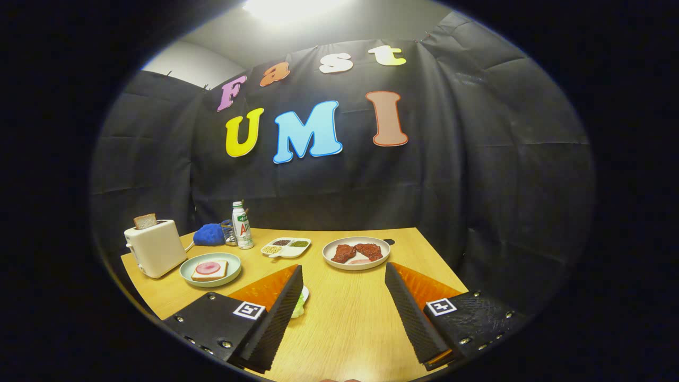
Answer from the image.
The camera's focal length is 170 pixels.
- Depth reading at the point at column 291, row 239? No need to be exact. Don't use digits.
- sixty-three centimetres
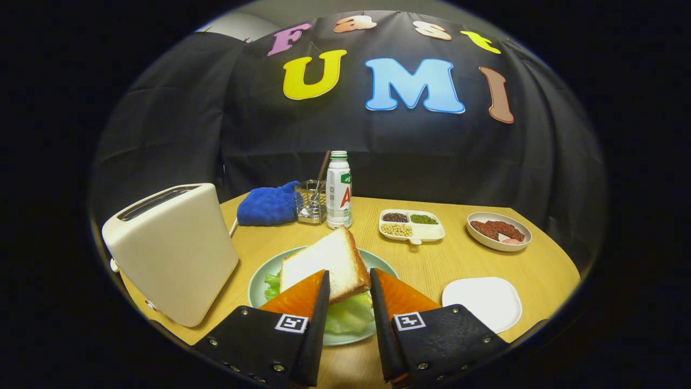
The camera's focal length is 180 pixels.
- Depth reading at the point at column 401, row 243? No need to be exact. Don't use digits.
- thirty-six centimetres
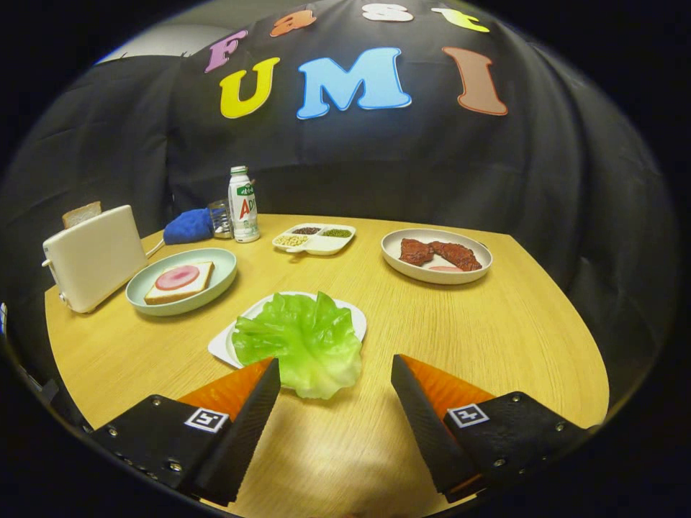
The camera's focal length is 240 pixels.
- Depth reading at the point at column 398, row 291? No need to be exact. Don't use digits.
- thirty-two centimetres
